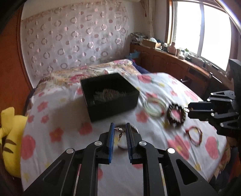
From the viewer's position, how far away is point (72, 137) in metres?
0.18

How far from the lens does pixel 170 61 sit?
123.4 centimetres

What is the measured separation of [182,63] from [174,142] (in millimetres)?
1361

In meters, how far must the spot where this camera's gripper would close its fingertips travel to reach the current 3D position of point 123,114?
0.11

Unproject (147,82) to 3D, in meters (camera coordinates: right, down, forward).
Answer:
(0.115, -0.083, 0.368)

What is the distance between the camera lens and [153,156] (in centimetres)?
6.0

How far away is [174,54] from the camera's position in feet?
4.31

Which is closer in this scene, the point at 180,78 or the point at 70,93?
the point at 70,93

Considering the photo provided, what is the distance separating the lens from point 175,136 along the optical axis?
185mm

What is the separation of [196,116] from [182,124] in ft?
0.33

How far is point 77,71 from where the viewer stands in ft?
3.62

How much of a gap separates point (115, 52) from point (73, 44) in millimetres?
980

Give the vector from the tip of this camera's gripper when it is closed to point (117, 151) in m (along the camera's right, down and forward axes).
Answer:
(-0.006, 0.060, 0.033)

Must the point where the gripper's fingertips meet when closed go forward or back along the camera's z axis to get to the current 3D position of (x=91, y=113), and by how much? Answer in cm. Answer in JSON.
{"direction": "forward", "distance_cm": 6.0}

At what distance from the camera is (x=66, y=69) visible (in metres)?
1.66

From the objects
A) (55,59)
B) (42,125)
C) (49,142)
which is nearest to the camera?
(49,142)

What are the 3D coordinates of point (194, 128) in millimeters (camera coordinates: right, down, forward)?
(214, 73, 197)

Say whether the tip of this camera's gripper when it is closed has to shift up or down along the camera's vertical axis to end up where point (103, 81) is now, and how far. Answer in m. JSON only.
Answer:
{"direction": "up", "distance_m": 0.102}

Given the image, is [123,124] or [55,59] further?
[55,59]

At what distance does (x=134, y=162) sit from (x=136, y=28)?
2531 millimetres

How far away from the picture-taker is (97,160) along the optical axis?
64mm

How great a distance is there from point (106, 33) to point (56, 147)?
2104mm

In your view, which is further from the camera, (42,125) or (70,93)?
(70,93)

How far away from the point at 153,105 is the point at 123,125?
11.7 centimetres

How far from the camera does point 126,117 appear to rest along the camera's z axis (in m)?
0.23

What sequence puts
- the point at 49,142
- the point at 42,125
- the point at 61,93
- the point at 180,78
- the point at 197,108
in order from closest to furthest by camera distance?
the point at 197,108
the point at 49,142
the point at 42,125
the point at 61,93
the point at 180,78

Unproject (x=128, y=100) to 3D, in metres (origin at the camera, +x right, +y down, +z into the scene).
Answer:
(0.019, -0.004, 0.218)
